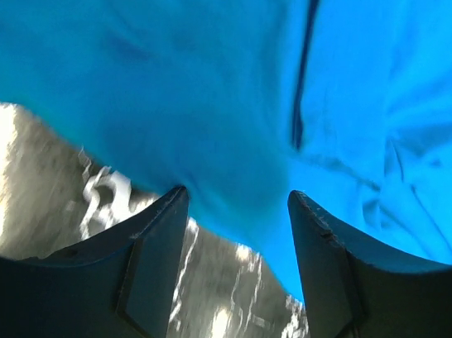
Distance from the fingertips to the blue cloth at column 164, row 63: 0.067m.
